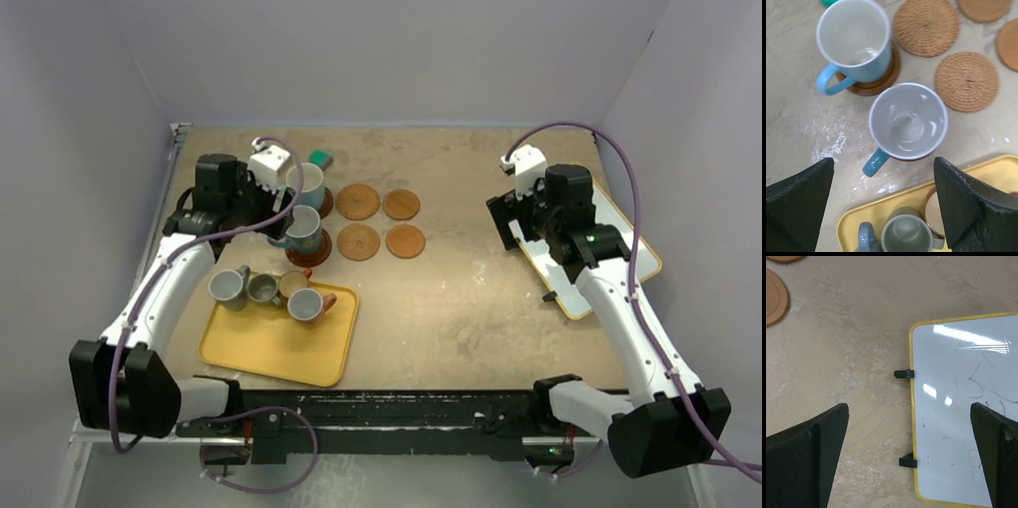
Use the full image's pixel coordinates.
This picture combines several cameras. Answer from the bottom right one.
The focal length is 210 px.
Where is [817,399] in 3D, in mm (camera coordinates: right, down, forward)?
(-118, 28, 336)

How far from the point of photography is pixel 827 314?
34.0 cm

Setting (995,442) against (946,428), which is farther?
(946,428)

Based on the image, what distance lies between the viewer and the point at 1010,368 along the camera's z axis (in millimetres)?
284

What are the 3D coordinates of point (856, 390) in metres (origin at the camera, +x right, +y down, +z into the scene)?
(-0.058, 0.015, 0.349)

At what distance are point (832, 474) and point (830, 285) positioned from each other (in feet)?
1.018

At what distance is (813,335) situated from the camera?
13.23 inches

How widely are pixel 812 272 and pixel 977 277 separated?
304 millimetres

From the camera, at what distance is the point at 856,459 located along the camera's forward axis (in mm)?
348

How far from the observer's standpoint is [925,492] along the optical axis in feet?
1.101

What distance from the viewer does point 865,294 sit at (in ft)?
1.159

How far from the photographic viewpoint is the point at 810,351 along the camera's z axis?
1.098 ft

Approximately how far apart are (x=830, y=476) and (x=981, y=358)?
0.263 m

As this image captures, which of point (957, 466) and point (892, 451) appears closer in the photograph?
point (957, 466)

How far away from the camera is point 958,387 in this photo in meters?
0.313

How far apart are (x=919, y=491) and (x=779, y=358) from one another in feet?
1.008

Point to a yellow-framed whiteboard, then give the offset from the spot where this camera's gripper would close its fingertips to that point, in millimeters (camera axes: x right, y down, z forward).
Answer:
[970,382], offset (107, -17, 157)

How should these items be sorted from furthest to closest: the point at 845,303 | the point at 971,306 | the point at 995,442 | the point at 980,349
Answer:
the point at 971,306 > the point at 845,303 > the point at 980,349 > the point at 995,442
